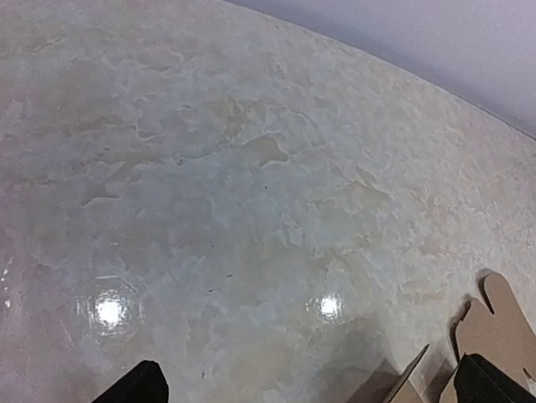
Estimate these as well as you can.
What's the forward offset of the plain brown cardboard paper box near (493,329) from the fingertips along the tool axis?
~0.218 m.
Is the plain brown cardboard paper box near (493,329) on the gripper's right or left side?
Right.
